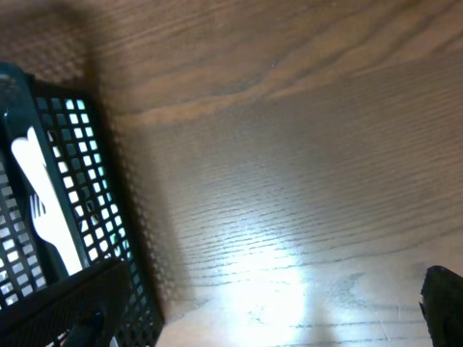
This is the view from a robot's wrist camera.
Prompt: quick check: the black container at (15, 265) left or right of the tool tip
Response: left

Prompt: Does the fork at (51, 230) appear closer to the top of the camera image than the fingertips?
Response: yes

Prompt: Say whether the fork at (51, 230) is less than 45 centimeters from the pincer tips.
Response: yes

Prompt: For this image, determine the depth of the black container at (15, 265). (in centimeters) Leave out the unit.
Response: 29.8

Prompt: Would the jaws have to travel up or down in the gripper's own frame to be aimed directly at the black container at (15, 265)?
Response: down

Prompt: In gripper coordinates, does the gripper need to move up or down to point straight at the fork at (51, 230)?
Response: down

